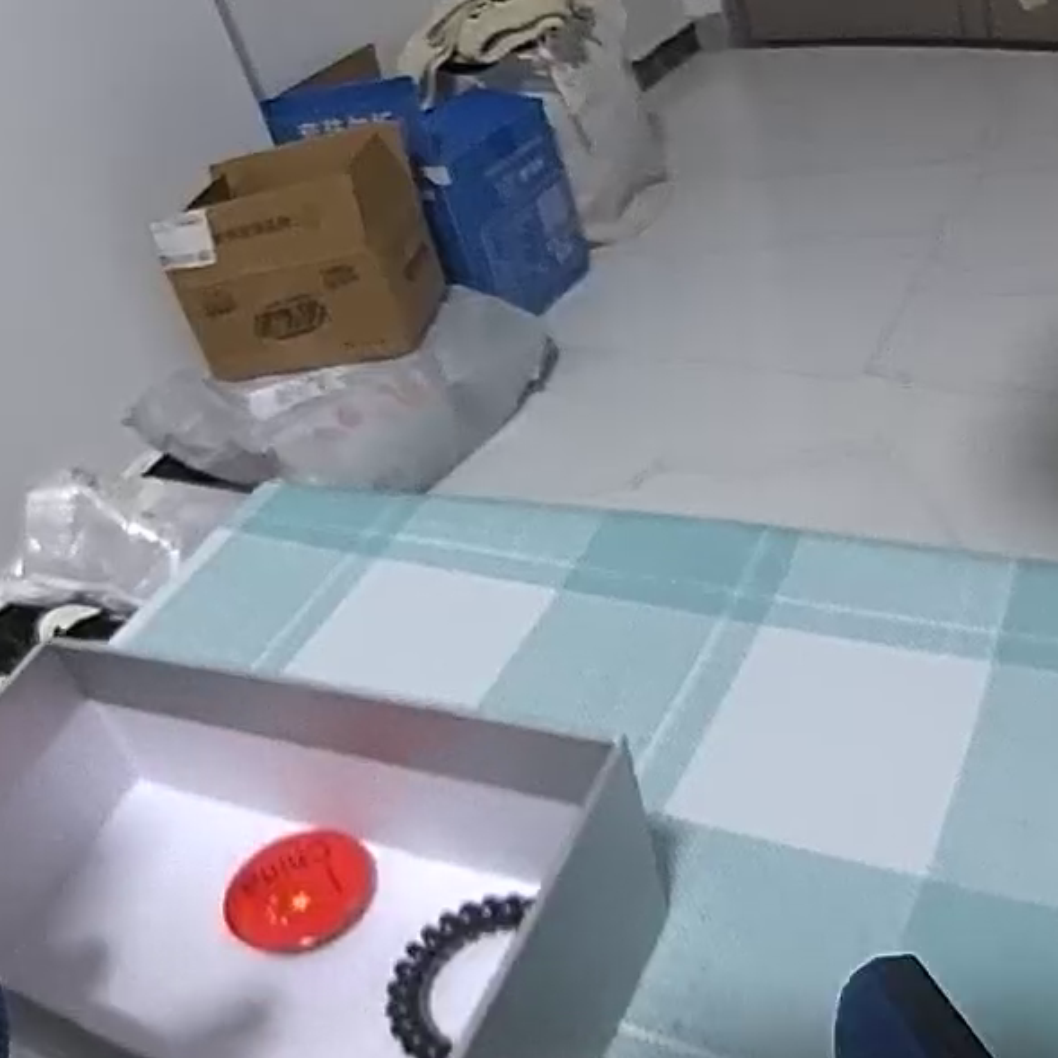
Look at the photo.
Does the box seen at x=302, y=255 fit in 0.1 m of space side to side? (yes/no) No.
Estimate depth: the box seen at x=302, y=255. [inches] 44.3 in.
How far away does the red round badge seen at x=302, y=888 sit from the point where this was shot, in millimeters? 286 mm.
